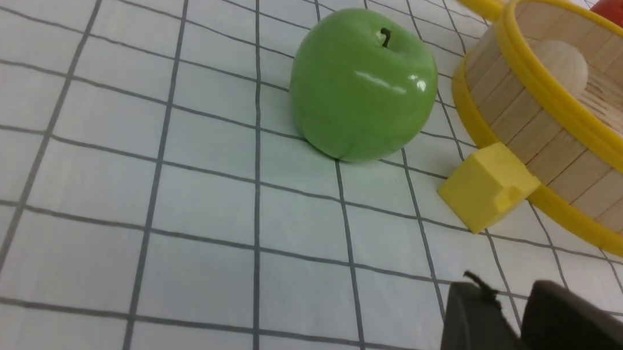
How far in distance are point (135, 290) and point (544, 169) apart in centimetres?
25.9

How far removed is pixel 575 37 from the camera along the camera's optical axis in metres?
0.471

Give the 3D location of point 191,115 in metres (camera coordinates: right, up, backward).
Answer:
(-0.060, 0.030, -0.262)

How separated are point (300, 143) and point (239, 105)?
3.9 cm

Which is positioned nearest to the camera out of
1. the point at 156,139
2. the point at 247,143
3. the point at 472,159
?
the point at 156,139

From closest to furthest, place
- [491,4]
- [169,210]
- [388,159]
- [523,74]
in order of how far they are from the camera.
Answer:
[169,210] < [388,159] < [523,74] < [491,4]

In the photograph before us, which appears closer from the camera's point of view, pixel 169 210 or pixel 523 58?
pixel 169 210

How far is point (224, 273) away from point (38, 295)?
6.7 centimetres

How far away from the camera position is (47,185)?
203mm

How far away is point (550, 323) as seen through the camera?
10.1 centimetres

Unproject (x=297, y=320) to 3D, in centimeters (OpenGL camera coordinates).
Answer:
(-0.6, -6.0, -21.1)

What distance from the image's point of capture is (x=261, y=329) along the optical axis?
201 millimetres

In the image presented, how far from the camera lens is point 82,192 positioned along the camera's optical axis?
0.679 feet

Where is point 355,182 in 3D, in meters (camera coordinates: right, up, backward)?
(0.024, -0.004, -0.282)

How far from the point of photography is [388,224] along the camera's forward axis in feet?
0.890

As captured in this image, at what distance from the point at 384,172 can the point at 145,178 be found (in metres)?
0.136

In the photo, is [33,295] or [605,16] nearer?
[33,295]

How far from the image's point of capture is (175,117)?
25.6 cm

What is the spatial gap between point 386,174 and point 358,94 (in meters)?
0.067

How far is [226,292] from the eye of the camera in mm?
205

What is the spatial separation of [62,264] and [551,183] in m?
0.283

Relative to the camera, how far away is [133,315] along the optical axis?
0.601ft

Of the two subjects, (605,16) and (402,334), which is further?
(605,16)
